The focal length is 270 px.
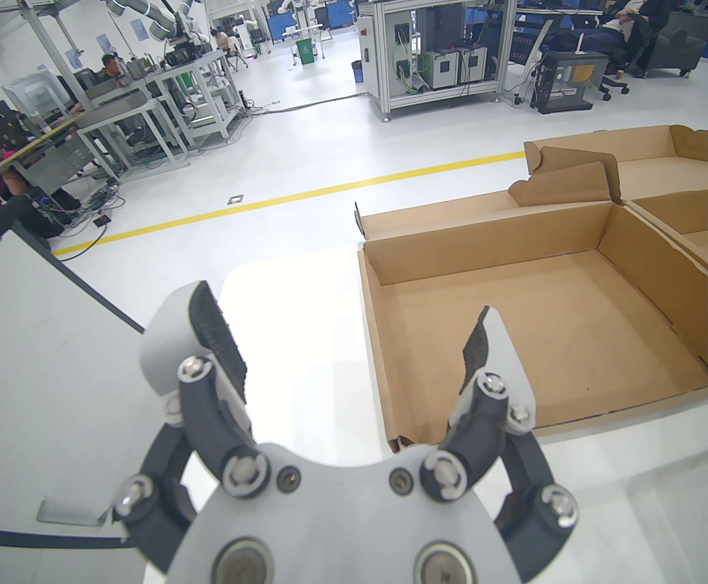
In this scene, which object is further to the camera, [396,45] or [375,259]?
[396,45]

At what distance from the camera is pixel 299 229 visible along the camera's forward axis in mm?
1789

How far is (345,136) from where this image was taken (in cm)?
263.6

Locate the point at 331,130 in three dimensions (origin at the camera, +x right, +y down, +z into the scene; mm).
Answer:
(-153, -1770, 2792)

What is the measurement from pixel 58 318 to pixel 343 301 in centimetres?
44.1

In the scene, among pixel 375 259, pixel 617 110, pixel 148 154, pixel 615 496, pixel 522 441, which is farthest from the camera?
pixel 148 154

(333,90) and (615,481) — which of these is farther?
(333,90)

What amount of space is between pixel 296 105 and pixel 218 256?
3004mm

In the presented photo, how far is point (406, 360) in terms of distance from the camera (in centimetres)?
28.6

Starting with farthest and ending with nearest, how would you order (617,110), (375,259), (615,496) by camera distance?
(617,110) → (375,259) → (615,496)

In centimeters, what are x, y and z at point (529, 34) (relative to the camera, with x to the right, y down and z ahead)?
(167.6, -238.5, 216.2)

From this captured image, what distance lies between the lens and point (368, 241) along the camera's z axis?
33.2 cm

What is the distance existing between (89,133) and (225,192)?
7.141 ft

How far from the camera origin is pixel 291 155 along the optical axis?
257.3cm

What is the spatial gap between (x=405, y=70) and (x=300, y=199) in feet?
5.667

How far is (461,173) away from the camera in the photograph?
6.119 feet

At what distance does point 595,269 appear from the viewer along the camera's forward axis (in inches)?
12.43

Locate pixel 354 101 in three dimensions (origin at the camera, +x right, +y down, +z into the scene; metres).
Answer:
(0.120, -2.464, 3.274)

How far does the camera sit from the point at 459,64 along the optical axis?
2365 millimetres

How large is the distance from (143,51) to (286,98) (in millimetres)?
2648

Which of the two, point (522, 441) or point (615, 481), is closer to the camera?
point (522, 441)

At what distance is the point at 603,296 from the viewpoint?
0.952 feet

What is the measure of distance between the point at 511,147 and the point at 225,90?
3.510 metres
